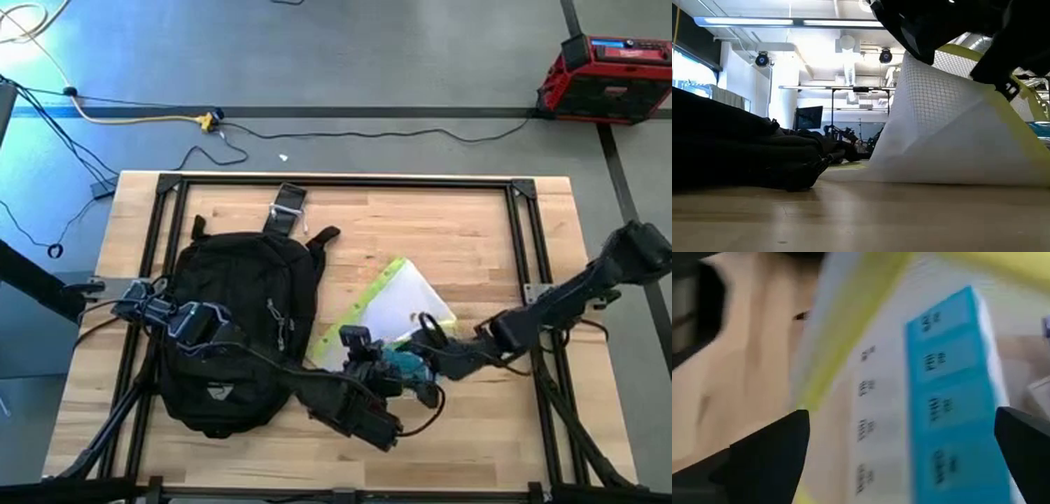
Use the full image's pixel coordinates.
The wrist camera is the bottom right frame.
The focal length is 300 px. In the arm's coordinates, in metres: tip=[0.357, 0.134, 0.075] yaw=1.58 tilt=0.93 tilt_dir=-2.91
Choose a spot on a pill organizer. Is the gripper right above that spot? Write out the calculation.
Pill organizer: pixel (952, 417)
Where the gripper would land: (922, 448)
Offset right in the image ≈ 0.015 m
Offset up in the image ≈ 0.012 m
Image right, in the arm's axes = (cos(yaw), sin(yaw)) = (cos(1.58), sin(1.58)) = (-0.009, 1.000)
Image up, in the arm's axes = (-sin(yaw), cos(yaw)) = (-1.000, -0.009)
Move = offset right × image right + offset up × image up = 0.015 × (-0.009, 1.000) + 0.012 × (-1.000, -0.009) = (-0.012, 0.015) m
Goal = tip + move = (0.357, 0.134) + (-0.012, 0.015) = (0.345, 0.149) m
Distance to move = √((-0.012)² + 0.015²) = 0.019 m
Lined up (within 0.02 m)? 0.019 < 0.02, so yes
